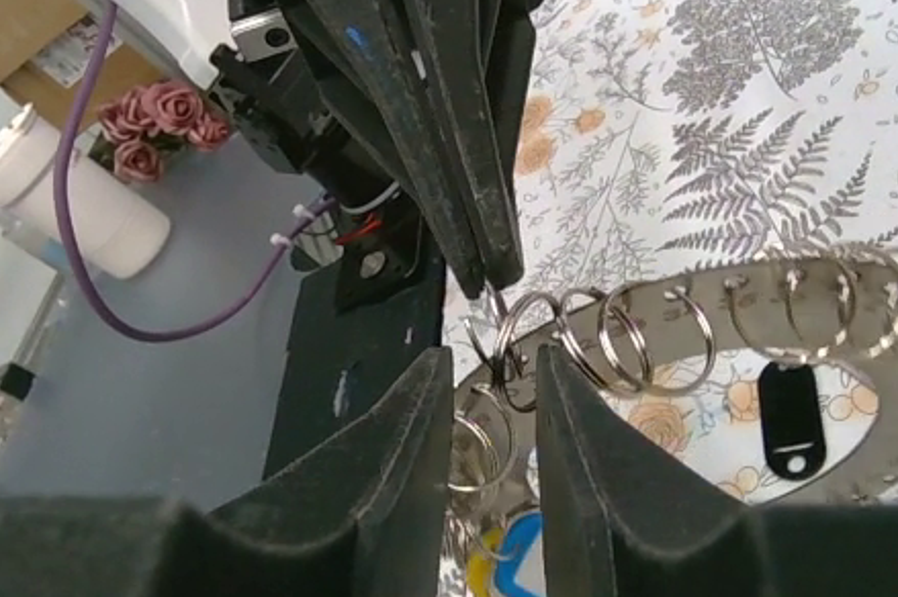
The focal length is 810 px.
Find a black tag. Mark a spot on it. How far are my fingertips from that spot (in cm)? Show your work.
Where the fingertips would meet: at (492, 361), depth: about 14.9 cm
Black tag: at (788, 391), depth: about 29.6 cm
Forward = object depth - fingertip depth = 29.6 - 14.9 = 14.7 cm
Right of the fingertips: about 10.8 cm
Down from the fingertips: about 3.0 cm
Straight-line distance = sqrt(forward^2 + right^2 + down^2) = sqrt(14.7^2 + 10.8^2 + 3.0^2) = 18.5 cm
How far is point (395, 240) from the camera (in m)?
0.513
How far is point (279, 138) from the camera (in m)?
0.470
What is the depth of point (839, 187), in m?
0.341
